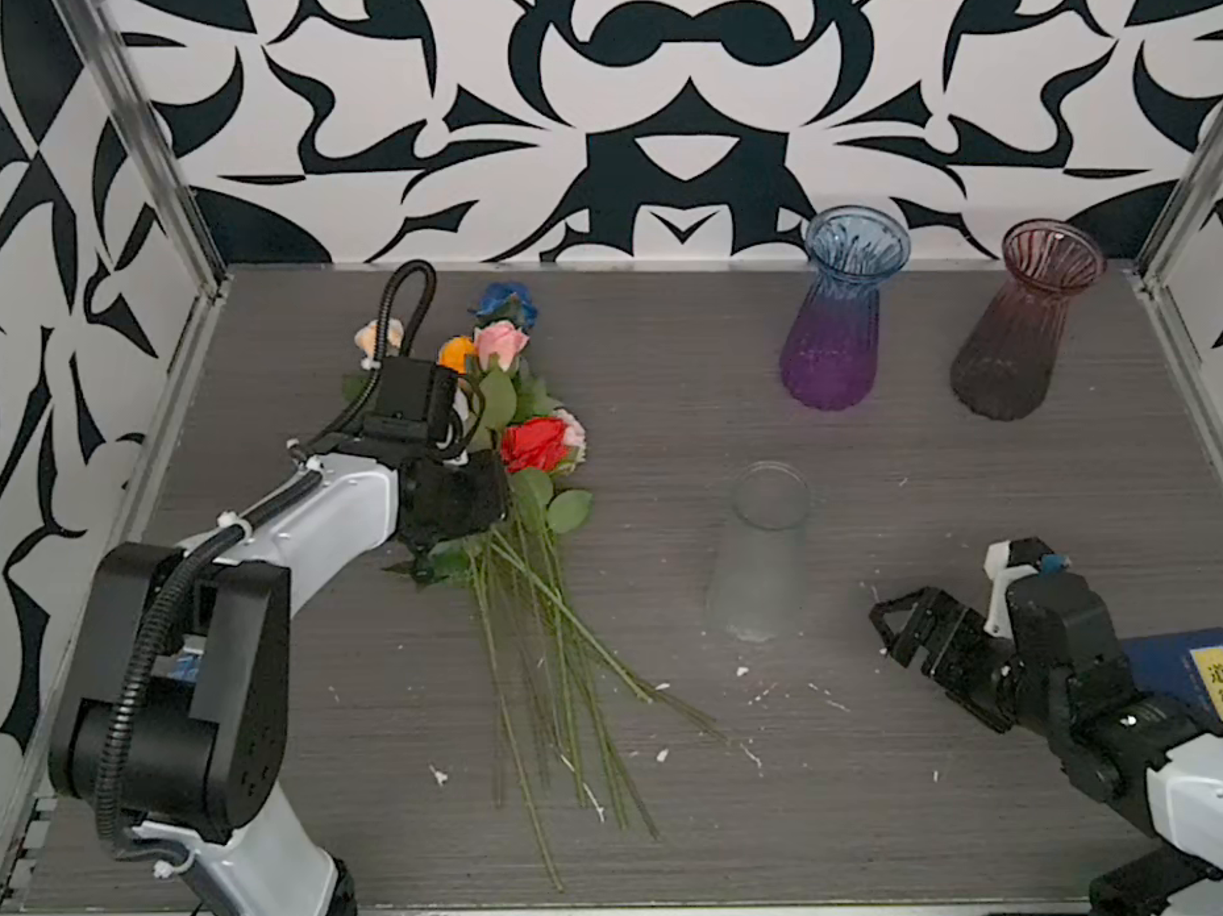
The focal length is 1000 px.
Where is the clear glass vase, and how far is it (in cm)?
(754, 588), 94.0 cm
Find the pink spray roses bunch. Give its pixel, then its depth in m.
(578, 717), 0.883 m
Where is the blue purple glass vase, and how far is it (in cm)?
(835, 333), 110.6 cm
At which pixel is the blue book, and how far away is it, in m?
(1210, 667), 0.896 m
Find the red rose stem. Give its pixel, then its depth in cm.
(536, 446), 97.0 cm
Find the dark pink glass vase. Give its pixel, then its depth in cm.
(1006, 366), 105.7 cm
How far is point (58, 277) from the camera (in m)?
0.987
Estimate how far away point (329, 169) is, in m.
1.163
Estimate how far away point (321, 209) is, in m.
1.216
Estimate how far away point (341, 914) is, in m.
0.670
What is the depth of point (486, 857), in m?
0.815
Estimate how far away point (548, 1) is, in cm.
101.3
